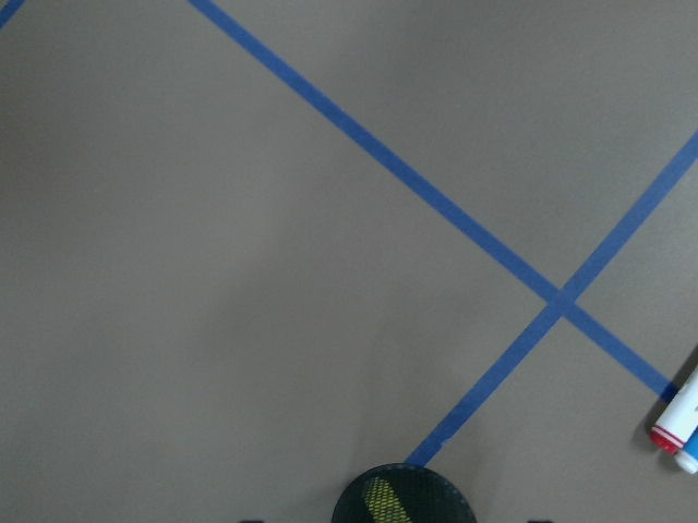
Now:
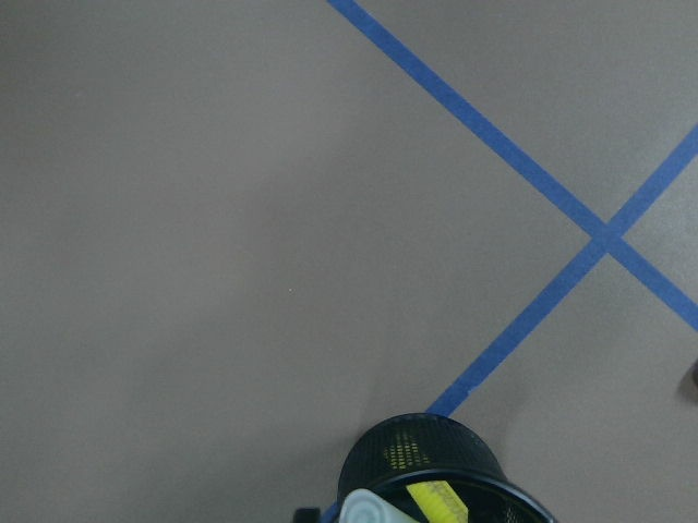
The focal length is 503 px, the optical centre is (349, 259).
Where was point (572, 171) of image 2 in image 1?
[527, 243]
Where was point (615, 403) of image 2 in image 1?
[574, 452]
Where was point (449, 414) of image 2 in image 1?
[425, 464]
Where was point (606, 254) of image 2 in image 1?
[561, 317]
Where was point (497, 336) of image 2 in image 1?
[466, 393]
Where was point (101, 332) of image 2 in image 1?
[126, 397]
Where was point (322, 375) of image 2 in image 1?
[313, 431]
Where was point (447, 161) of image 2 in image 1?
[416, 238]
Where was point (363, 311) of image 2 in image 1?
[347, 373]
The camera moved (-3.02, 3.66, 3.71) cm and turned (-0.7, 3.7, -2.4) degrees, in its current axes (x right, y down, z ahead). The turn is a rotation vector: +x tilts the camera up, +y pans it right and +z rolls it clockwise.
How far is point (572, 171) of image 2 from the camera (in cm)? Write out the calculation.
Same point in image 1: (527, 243)
Lens distortion: small
Without the rotation = (527, 243) rotated by (0.7, -3.7, 2.4) degrees = (492, 244)
Disparity in x = 492 - 572 = -80 px
Pixels from centre = 492 - 349 = 143 px
Depth = (focal length * move right - pixels from centre * move ahead) / disparity = (503 * (-3.02) - 143 * 3.71) / (-80) = (-1519.06 - 530.53) / (-80) = -2049.59 / (-80) = 25.6 cm
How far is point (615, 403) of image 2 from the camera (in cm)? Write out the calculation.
Same point in image 1: (574, 452)
Lens distortion: small
Without the rotation = (574, 452) rotated by (0.7, -3.7, 2.4) degrees = (527, 448)
Disparity in x = 527 - 615 = -88 px
Pixels from centre = 527 - 349 = 178 px
Depth = (focal length * move right - pixels from centre * move ahead) / disparity = (503 * (-3.02) - 178 * 3.71) / (-88) = (-1519.06 - 660.38) / (-88) = -2179.44 / (-88) = 24.8 cm
